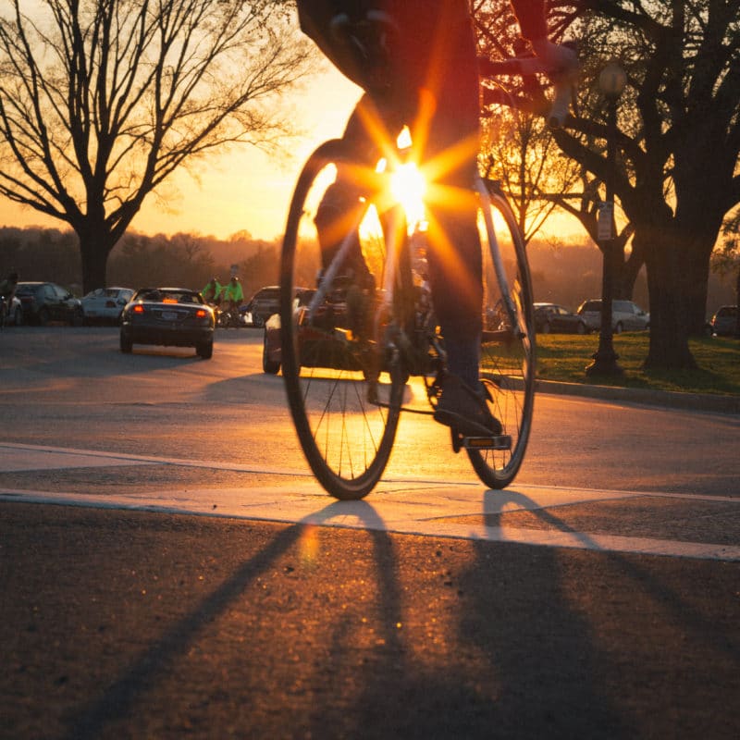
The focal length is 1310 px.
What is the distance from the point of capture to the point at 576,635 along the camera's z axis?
2.44m

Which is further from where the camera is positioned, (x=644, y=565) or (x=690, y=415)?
(x=690, y=415)

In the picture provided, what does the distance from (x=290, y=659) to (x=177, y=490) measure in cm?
214

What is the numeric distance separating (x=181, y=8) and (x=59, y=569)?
46.7 metres

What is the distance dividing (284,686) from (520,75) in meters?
3.06

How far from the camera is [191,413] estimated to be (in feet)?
33.2

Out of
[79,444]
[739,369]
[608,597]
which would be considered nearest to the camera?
[608,597]

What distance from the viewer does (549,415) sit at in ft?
38.3

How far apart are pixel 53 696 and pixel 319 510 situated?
198 cm

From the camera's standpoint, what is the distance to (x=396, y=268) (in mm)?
4184

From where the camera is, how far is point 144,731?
181 centimetres

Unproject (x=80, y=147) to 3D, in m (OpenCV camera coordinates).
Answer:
(-10.91, -8.37, 49.34)

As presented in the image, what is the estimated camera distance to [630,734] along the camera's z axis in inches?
74.4

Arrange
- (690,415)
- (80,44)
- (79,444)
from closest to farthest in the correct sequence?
(79,444) < (690,415) < (80,44)

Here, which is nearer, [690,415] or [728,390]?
[690,415]

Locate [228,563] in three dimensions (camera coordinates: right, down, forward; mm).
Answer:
(-320, 439, 2973)

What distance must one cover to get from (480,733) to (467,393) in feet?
8.41

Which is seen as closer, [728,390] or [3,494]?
[3,494]

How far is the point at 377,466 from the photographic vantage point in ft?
14.4

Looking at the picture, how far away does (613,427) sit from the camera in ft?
34.0

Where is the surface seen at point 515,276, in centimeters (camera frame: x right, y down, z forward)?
(56, -36, 507)

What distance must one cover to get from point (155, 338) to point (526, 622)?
2449cm

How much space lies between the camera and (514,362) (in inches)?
198
